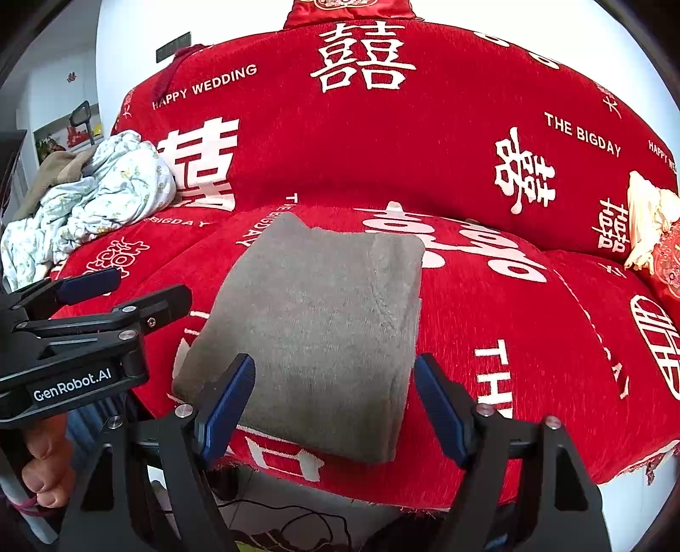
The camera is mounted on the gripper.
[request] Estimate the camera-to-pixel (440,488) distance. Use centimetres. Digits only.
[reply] 17.0
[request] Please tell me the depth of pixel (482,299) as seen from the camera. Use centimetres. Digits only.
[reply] 29.3
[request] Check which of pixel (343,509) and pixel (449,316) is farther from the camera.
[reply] pixel (343,509)
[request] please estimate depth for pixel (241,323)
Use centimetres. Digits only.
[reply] 22.7
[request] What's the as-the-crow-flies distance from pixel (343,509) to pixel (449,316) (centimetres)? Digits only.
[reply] 51.8
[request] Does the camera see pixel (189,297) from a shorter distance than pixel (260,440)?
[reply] yes
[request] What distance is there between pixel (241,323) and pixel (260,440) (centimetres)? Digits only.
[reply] 12.2
